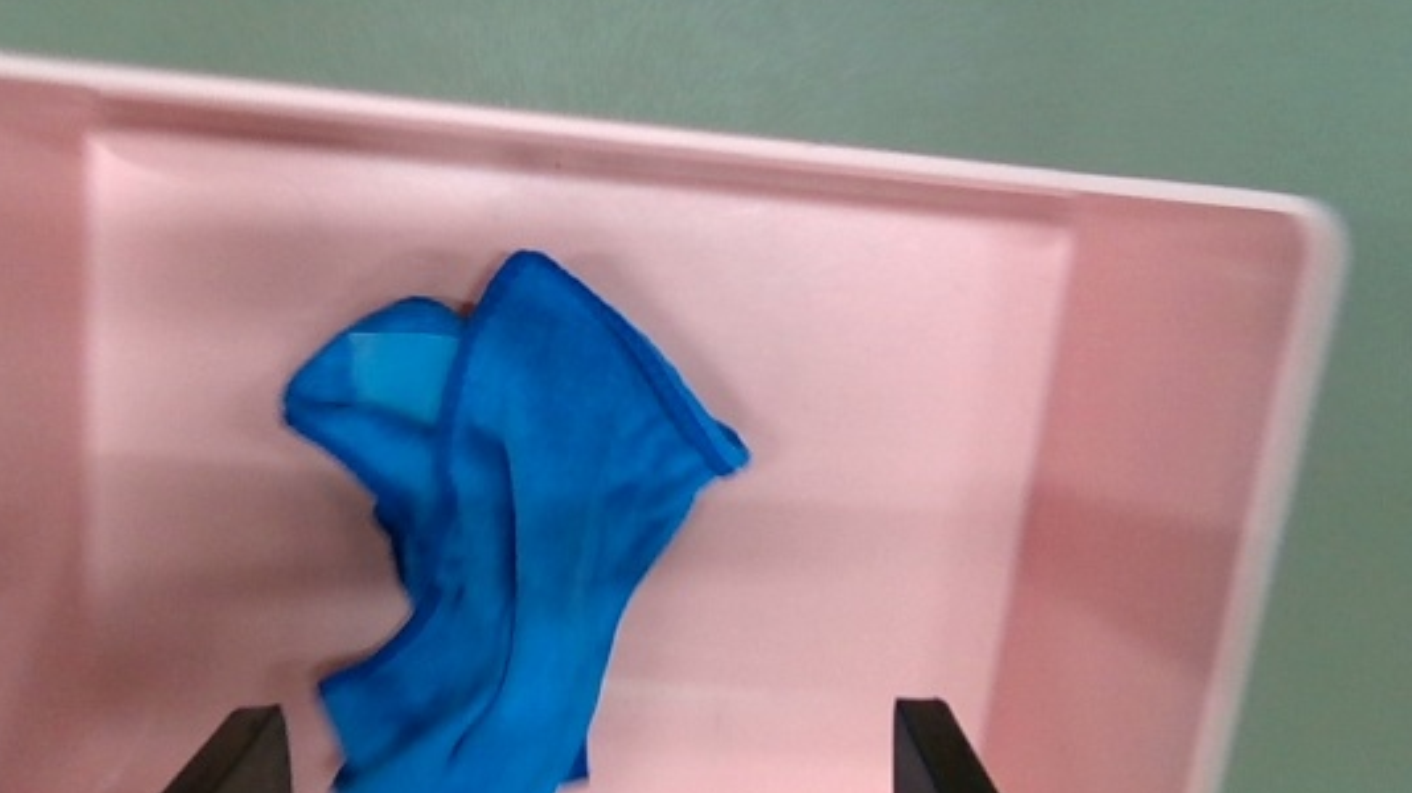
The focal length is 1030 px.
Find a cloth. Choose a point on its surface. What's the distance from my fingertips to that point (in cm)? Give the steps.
Where the fingertips would meet: pixel (592, 720), depth ≈ 16.4 cm
Cloth: pixel (509, 556), depth ≈ 28.9 cm
Forward = object depth - fingertip depth = 28.9 - 16.4 = 12.5 cm
Right of the fingertips ≈ -3.2 cm
Down from the fingertips ≈ -0.1 cm
Distance = sqrt(forward^2 + right^2 + down^2) = sqrt(12.5^2 + (-3.2)^2 + (-0.1)^2) = 12.9 cm
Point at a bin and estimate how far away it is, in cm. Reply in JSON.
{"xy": [1130, 453], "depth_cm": 29.1}
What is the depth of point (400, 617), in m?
0.327
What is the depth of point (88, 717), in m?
0.319
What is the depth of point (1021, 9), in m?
0.310
